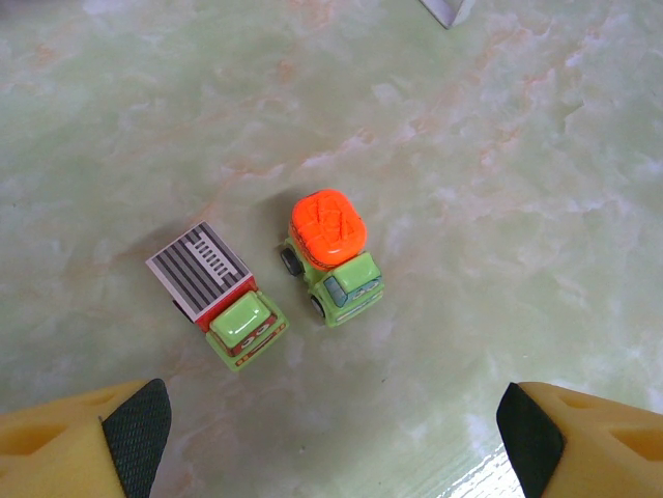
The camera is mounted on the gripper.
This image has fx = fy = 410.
A curtain drawn across the picture starting from the left side would cover which first, the striped-roof truck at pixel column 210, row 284 or the orange-topped car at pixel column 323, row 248?
Answer: the striped-roof truck
Scanning sideways across the image, starting from which edge, left or right, would the striped-roof truck turn up sooner?
Answer: left
